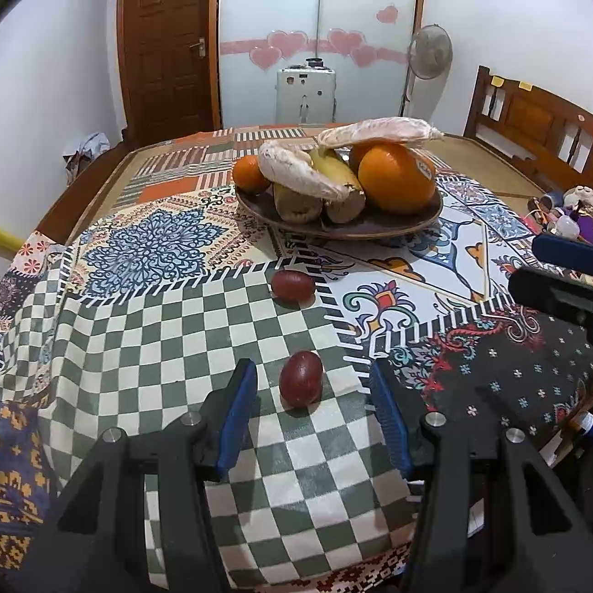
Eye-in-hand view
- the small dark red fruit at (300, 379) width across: 2 centimetres
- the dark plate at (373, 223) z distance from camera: 22 centimetres
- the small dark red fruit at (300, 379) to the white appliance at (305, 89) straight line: 177 centimetres
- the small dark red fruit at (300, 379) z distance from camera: 12 centimetres
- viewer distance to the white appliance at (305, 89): 136 centimetres
